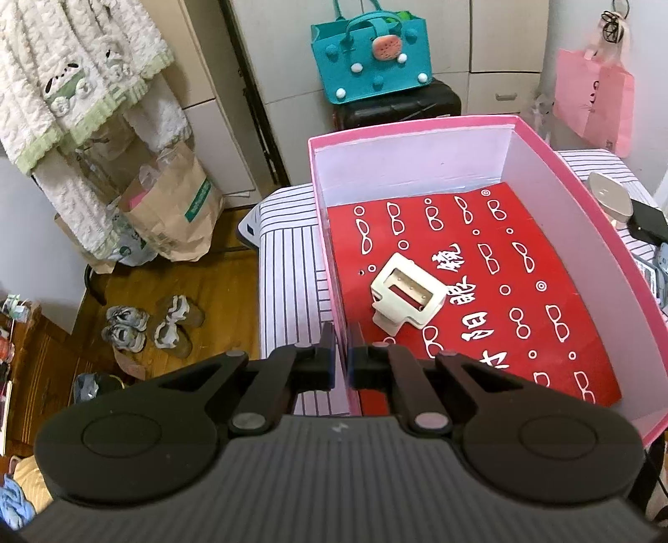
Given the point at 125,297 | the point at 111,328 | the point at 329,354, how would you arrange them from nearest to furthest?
the point at 329,354
the point at 111,328
the point at 125,297

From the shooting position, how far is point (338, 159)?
26.8cm

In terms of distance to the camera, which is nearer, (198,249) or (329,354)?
(329,354)

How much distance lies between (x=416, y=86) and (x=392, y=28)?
0.630ft

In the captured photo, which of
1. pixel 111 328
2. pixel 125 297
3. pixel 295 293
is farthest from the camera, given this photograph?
pixel 125 297

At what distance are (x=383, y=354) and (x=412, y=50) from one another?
82.0 cm

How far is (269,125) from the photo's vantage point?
38.92 inches

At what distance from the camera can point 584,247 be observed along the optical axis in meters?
0.190

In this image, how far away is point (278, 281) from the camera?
0.977 ft

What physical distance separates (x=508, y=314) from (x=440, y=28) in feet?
3.124

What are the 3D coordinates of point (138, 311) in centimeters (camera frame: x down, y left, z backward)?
(22.1, 81.8, -107.0)

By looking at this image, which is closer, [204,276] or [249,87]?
[249,87]

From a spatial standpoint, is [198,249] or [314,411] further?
[198,249]

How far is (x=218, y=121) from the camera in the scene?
3.342ft

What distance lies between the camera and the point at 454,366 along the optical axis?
8.2 centimetres

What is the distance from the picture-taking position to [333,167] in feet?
0.895

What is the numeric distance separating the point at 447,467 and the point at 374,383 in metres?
0.051

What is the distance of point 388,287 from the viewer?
23.5cm

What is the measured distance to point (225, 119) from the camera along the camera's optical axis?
1.018m

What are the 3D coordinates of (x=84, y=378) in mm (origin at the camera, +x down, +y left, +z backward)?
(343, 722, -615)

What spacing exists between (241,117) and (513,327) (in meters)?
1.202

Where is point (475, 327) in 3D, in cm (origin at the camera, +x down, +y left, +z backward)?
(5.3, -10.5, -21.7)

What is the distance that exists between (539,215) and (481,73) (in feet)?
3.085
